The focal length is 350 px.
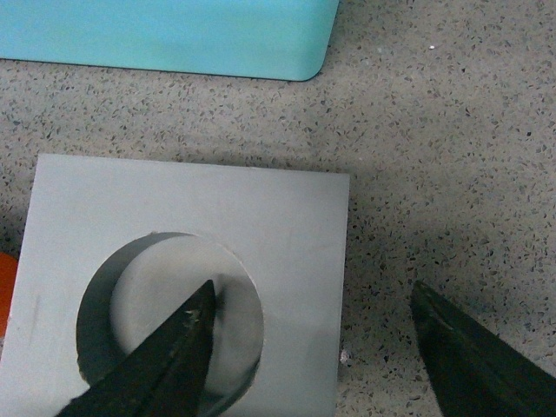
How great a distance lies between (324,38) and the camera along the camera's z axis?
0.465 feet

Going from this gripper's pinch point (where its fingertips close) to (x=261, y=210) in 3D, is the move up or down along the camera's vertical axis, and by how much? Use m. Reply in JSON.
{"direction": "up", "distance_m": 0.023}

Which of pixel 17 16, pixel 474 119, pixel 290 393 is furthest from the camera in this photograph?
pixel 474 119

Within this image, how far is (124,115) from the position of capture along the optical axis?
18.2cm

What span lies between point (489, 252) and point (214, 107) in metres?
0.154

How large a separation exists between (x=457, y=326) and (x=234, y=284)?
5.7cm

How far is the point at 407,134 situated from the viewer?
173mm

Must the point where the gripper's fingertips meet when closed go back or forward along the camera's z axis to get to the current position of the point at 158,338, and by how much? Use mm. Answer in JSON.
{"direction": "back", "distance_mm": 26}

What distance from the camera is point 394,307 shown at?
0.162 m

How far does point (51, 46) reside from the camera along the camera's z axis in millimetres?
165

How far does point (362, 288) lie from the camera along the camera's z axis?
0.537 ft

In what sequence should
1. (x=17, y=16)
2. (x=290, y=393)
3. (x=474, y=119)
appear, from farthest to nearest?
(x=474, y=119)
(x=17, y=16)
(x=290, y=393)

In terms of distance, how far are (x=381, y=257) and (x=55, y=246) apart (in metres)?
0.132

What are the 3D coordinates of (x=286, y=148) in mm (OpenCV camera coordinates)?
(4, -33, 175)

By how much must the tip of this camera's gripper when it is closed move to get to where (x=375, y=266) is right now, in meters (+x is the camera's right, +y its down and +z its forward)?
(0.038, 0.003, 0.064)

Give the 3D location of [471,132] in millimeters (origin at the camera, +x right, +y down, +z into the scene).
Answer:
(96, -40, 171)

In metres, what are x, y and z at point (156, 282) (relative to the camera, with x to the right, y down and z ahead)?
(-0.036, 0.021, 0.102)

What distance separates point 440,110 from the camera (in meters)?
0.173

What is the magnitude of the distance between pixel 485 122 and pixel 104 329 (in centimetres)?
18.7

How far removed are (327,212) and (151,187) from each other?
5.0 cm

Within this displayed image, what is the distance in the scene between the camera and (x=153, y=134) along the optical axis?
0.590 ft

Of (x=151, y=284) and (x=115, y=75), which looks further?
(x=115, y=75)

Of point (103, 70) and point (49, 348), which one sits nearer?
point (49, 348)

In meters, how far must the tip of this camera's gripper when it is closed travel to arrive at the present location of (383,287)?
0.077

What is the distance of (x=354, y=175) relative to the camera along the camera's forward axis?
171 millimetres

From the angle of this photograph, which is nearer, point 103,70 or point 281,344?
point 281,344

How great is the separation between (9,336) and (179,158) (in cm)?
10.6
